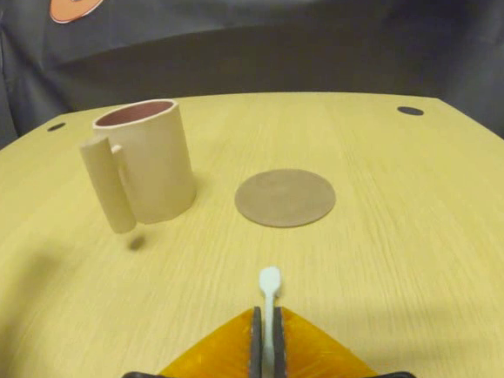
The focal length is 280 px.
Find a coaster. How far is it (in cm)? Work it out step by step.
Location: (285, 196)
Endpoints: (235, 202), (335, 194)
Size in the image = √((335 - 235)² + (202 - 194)²) = 100 px
Physical size ≈ 9.5 cm
Distance from the camera = focal length · physical size / size in the image = 280 · 9.5 / 100 = 26.6 cm
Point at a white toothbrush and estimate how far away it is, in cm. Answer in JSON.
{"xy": [267, 287], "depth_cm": 16.4}
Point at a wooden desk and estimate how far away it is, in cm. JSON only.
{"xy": [452, 232], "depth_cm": 20.4}
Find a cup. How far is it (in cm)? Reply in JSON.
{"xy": [143, 160], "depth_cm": 20.0}
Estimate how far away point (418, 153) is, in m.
0.34
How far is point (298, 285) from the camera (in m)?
0.17
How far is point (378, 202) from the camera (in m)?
0.25
